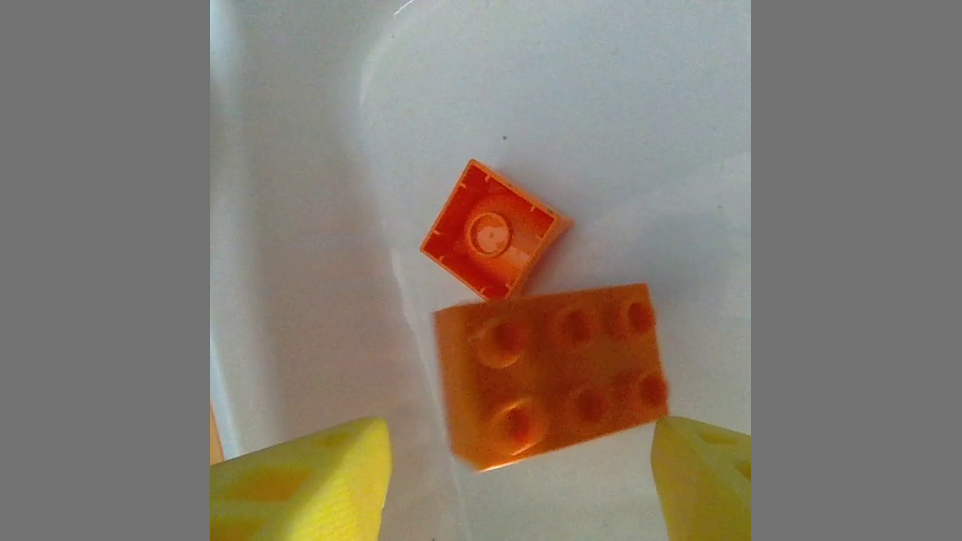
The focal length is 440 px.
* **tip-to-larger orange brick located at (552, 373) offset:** 0.8 cm to the right, then 0.5 cm up, then 1.5 cm forward.
